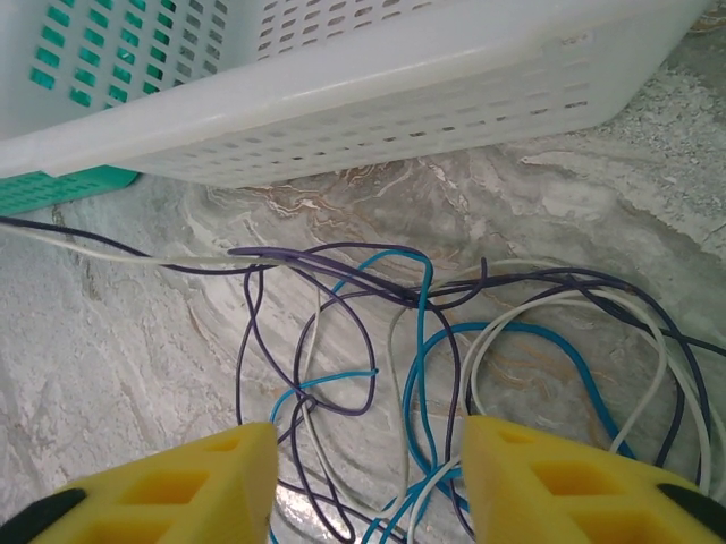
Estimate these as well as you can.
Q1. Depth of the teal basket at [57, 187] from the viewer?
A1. 26.6cm

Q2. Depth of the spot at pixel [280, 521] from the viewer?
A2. 18.2cm

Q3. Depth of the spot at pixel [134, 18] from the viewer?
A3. 21.4cm

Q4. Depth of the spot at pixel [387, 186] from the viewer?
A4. 20.1cm

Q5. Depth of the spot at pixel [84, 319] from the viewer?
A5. 27.1cm

